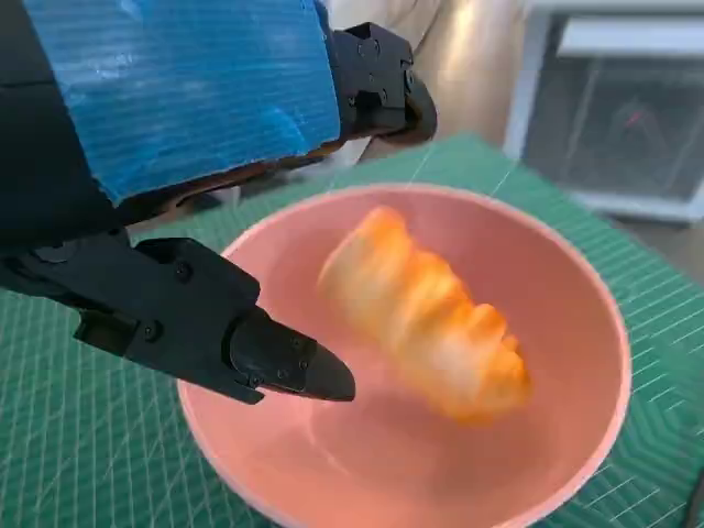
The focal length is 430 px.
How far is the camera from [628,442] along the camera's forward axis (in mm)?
239

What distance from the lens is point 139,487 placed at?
0.240 metres

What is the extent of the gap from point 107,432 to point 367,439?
16.4cm

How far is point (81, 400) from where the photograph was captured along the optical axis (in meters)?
0.284

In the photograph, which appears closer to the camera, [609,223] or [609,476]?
[609,476]

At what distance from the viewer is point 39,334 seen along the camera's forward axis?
0.329 meters

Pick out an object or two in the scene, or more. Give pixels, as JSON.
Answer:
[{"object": "bowl", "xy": [595, 331]}, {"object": "bread", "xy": [424, 314]}]

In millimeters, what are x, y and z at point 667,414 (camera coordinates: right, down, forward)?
(185, 86, 249)

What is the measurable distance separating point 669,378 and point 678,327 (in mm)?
48

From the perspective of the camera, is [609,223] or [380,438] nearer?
[380,438]

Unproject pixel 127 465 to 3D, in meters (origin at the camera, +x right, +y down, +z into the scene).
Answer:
(-0.131, 0.116, 0.250)

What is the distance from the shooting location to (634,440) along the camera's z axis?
9.43 inches

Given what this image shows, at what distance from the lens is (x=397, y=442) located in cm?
23.5

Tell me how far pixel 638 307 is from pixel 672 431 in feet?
0.311

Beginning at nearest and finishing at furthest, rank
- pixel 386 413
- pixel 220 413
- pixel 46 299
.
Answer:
pixel 220 413, pixel 386 413, pixel 46 299

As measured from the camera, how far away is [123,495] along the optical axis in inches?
9.36

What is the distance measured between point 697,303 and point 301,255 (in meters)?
0.284

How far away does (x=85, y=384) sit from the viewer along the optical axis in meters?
0.293
